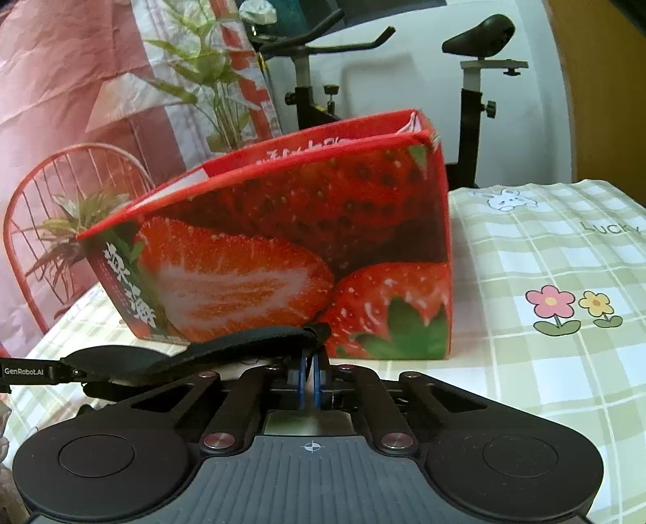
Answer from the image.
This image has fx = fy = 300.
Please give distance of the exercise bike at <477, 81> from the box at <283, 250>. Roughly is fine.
~33in
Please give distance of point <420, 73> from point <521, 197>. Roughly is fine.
~36in
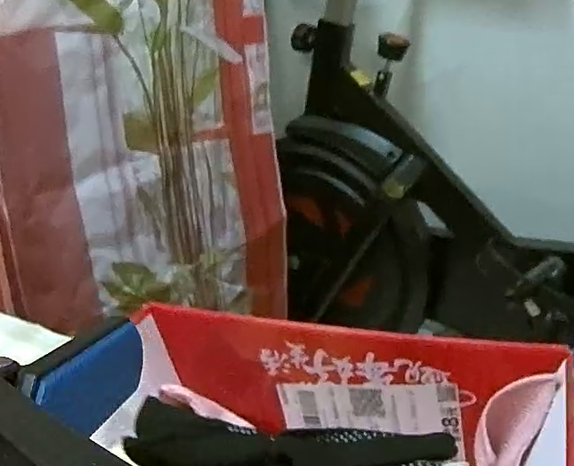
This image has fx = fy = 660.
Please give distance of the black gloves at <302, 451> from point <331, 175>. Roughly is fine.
~34in
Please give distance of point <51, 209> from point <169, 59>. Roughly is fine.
~11in
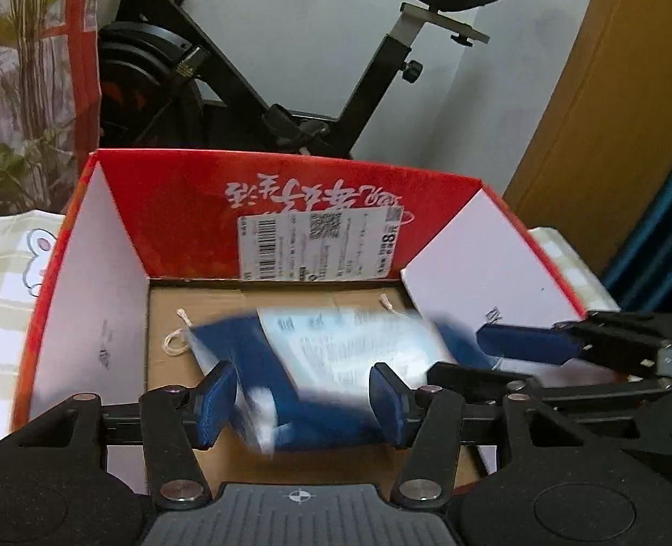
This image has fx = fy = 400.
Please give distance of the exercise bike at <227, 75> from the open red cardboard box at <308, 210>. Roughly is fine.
~27in
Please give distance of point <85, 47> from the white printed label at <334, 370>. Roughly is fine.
~32in
